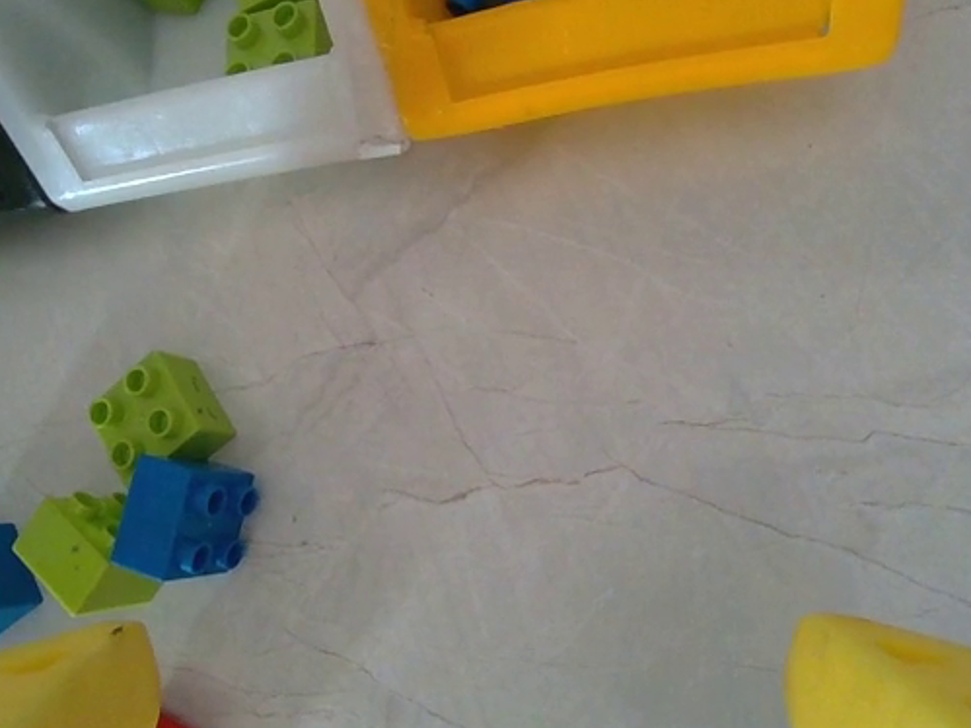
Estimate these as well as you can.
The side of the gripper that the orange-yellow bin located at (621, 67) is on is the right.
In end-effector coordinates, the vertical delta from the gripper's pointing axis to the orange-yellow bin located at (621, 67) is 6 centimetres up.
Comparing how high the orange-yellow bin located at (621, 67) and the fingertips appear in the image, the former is higher.
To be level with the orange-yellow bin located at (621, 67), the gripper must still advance 13 centimetres.
